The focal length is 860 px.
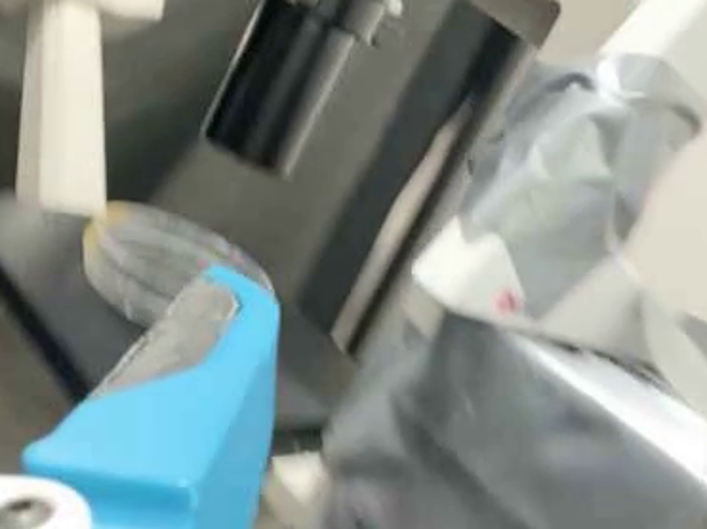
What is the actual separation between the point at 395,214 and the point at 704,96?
0.731 meters

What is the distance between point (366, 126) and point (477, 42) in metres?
0.162

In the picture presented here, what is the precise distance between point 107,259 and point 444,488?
184mm

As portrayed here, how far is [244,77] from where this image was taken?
0.358 m

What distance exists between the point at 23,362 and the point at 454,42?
2.260 feet

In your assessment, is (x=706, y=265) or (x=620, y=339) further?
(x=706, y=265)

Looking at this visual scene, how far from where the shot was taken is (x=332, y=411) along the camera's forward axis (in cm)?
36.9

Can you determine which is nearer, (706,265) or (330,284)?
(706,265)

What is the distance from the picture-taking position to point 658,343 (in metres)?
0.297

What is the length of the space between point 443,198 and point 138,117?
1.263 feet

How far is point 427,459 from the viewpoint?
268mm

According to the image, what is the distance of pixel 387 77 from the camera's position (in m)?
0.927

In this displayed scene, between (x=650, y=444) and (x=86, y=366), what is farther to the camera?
(x=86, y=366)

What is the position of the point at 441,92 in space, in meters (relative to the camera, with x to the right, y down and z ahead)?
(0.100, -0.197, 0.980)

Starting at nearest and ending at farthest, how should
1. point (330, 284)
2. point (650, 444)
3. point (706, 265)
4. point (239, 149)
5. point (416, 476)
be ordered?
point (650, 444)
point (416, 476)
point (239, 149)
point (706, 265)
point (330, 284)

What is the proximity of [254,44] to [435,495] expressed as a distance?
198 mm

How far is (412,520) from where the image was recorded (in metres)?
0.269

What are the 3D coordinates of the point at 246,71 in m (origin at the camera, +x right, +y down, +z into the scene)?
(-0.045, -0.082, 0.357)

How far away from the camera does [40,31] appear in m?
0.480

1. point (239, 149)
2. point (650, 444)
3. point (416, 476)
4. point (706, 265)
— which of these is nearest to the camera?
point (650, 444)

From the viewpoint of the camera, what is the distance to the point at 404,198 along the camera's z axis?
3.255 feet

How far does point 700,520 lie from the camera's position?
0.222 meters

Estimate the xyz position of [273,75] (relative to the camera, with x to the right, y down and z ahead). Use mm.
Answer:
(-33, -79, 353)
